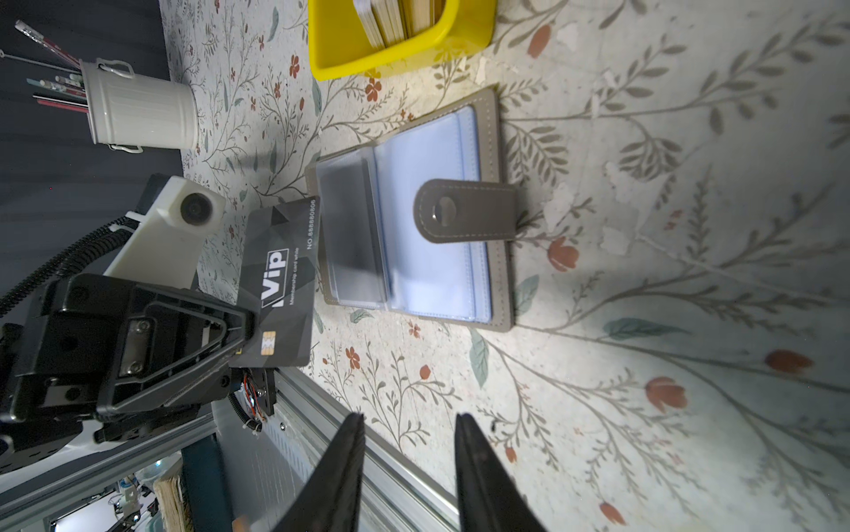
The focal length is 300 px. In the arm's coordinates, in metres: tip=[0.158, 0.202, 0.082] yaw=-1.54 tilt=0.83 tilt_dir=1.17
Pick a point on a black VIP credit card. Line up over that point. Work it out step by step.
Black VIP credit card: at (281, 231)
Spot straight below the gripper: (510, 352)
Offset right in the picture ≈ -0.109 m
Offset up in the picture ≈ 0.053 m
Picture right, in the arm's axes = (cos(yaw), sin(yaw)) = (cos(-1.54), sin(-1.54)) = (0.031, -1.000)
Picture up, in the arm's axes = (-sin(yaw), cos(yaw)) = (1.000, 0.031)
Move = offset right × picture right + offset up × picture up = -0.109 × (0.031, -1.000) + 0.053 × (1.000, 0.031) = (0.050, 0.111) m
Target = tip + move = (0.158, 0.202) + (0.050, 0.111) = (0.208, 0.313) m
Distance to move = √(0.050² + 0.111²) = 0.122 m
Lined up to begin with (within 0.02 m)? 0.122 ≥ 0.02, so no
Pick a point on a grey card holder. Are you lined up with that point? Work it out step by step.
Grey card holder: at (458, 209)
Spot straight below the gripper: (510, 352)
Offset right in the picture ≈ -0.003 m
Offset up in the picture ≈ 0.064 m
Picture right, in the arm's axes = (cos(yaw), sin(yaw)) = (cos(-1.54), sin(-1.54)) = (0.031, -1.000)
Picture up, in the arm's axes = (-sin(yaw), cos(yaw)) = (1.000, 0.031)
Move = offset right × picture right + offset up × picture up = -0.003 × (0.031, -1.000) + 0.064 × (1.000, 0.031) = (0.064, 0.005) m
Target = tip + move = (0.158, 0.202) + (0.064, 0.005) = (0.222, 0.207) m
Distance to move = √(0.064² + 0.005²) = 0.064 m
Lined up (within 0.02 m)? 0.064 ≥ 0.02, so no
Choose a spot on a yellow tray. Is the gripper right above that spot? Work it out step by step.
Yellow tray: at (467, 26)
Spot straight below the gripper: (510, 352)
Offset right in the picture ≈ -0.010 m
Offset up in the picture ≈ 0.129 m
Picture right, in the arm's axes = (cos(yaw), sin(yaw)) = (cos(-1.54), sin(-1.54)) = (0.031, -1.000)
Picture up, in the arm's axes = (-sin(yaw), cos(yaw)) = (1.000, 0.031)
Move = offset right × picture right + offset up × picture up = -0.010 × (0.031, -1.000) + 0.129 × (1.000, 0.031) = (0.129, 0.014) m
Target = tip + move = (0.158, 0.202) + (0.129, 0.014) = (0.287, 0.216) m
Distance to move = √(0.129² + 0.014²) = 0.130 m
Lined up (within 0.02 m)? 0.130 ≥ 0.02, so no
